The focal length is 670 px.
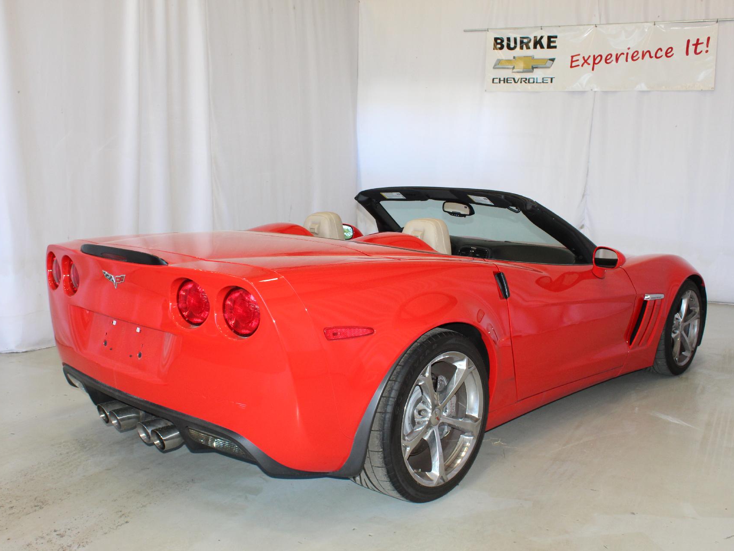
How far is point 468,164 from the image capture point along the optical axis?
792cm

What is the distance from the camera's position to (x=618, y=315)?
10.8ft

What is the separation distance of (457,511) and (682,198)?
5.84 meters

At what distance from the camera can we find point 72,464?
8.63 feet

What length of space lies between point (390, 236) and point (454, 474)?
1.00 m

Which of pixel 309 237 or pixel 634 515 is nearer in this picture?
pixel 634 515

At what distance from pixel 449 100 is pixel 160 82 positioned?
3769 mm

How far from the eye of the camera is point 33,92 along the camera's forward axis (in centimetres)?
431

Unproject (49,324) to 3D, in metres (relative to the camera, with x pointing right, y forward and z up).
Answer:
(-2.17, 4.54, -0.34)

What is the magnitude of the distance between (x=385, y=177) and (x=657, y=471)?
19.9 feet

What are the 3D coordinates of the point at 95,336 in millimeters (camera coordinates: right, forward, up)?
(-929, 2283, -208)

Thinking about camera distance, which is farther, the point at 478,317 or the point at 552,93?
the point at 552,93

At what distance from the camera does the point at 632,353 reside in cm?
348

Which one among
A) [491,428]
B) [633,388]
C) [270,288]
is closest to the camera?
[270,288]

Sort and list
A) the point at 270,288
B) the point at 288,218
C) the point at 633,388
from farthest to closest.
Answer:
the point at 288,218 → the point at 633,388 → the point at 270,288

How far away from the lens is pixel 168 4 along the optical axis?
5.26 m

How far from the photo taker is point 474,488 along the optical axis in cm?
252

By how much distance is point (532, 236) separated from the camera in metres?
7.58

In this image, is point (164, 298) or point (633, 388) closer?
point (164, 298)

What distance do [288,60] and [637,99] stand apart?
366 centimetres

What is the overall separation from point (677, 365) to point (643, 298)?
76 centimetres

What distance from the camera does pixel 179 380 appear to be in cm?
201

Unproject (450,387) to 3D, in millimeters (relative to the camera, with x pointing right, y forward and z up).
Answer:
(296, 2398, -398)
